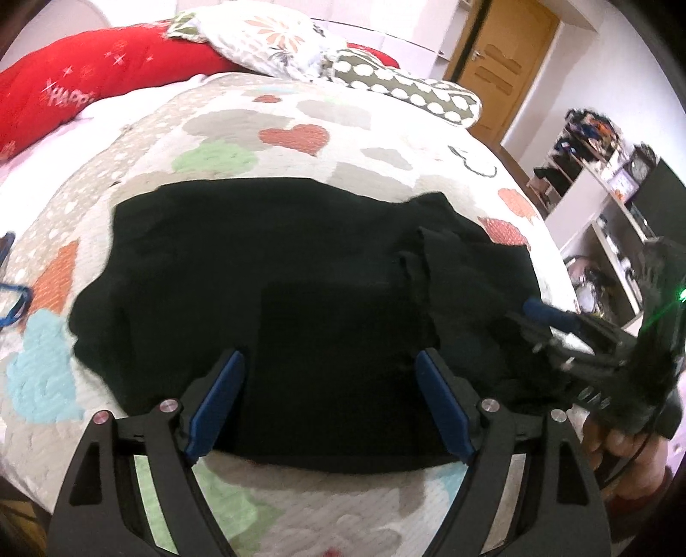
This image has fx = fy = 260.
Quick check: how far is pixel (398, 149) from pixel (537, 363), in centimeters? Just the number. 32.8
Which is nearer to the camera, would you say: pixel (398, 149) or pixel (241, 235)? pixel (241, 235)
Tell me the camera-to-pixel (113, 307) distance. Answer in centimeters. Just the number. 10.3
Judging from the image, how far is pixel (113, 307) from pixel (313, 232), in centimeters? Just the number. 12.6
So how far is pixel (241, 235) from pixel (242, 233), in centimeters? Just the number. 0.2
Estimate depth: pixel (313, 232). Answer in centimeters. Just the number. 16.3
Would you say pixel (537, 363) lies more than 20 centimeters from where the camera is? No.
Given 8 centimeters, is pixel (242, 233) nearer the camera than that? No.
